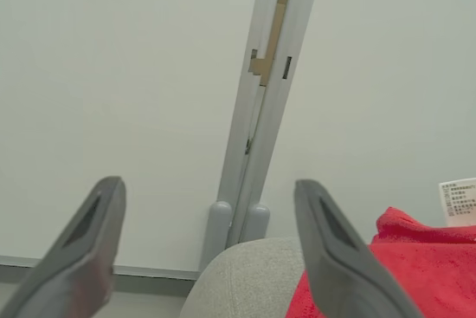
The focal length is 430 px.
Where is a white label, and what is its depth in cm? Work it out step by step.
Pixel: (462, 202)
Opposite edges: (460, 180), (468, 225)
Apparent size = sqrt((468 - 460)^2 + (225 - 180)^2) = 46 px
Actual size: about 2.9 cm
Distance from the camera = focal length * actual size / apparent size = 430 * 2.9 / 46 = 27.1 cm
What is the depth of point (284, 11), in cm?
62.9
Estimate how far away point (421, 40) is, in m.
0.646
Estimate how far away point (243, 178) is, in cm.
73.5
